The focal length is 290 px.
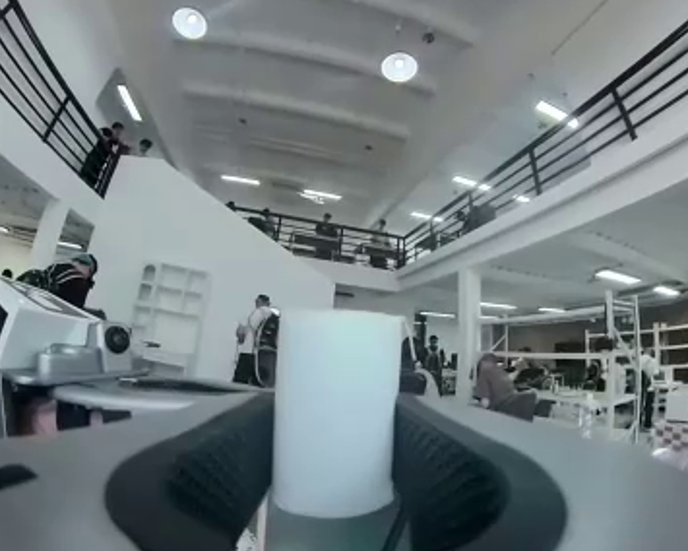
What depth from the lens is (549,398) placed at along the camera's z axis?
2.472m

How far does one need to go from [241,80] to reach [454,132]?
452.8 centimetres

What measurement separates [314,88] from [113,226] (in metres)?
4.654

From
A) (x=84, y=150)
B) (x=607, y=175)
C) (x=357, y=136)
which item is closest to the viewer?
(x=607, y=175)

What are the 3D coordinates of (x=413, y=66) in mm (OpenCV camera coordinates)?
(971, -2859, 3397)

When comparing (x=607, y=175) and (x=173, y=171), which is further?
(x=173, y=171)

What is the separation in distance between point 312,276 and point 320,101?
4.035 meters

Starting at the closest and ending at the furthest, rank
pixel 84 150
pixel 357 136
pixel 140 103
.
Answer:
1. pixel 84 150
2. pixel 140 103
3. pixel 357 136

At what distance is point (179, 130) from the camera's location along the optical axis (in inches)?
234.05

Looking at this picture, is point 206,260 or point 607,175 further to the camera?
point 206,260

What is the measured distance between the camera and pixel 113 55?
10.440ft

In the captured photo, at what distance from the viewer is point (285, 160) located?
7657 mm

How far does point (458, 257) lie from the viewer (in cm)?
421.3

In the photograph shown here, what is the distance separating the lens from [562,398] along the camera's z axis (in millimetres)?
2341

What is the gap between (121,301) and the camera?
347.2cm

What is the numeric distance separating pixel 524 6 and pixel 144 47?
20.206ft

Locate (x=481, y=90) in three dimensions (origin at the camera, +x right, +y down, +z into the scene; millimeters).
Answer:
(2246, -2969, 3934)

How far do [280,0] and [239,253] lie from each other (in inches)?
168.97

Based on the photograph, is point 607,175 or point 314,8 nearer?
point 607,175

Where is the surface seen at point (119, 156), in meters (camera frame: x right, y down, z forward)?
(-3.871, -1.984, 4.021)

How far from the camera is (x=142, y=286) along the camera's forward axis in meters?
3.600

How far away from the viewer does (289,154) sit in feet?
24.339

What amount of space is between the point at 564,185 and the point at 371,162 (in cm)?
579.3
